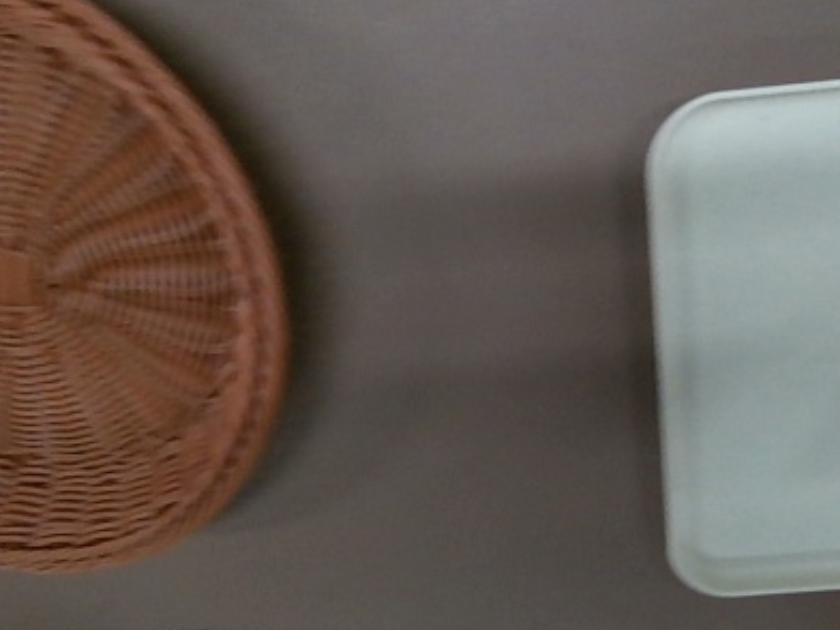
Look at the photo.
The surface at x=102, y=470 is 1.7 centimetres above the table.
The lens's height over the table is 39.4 centimetres.
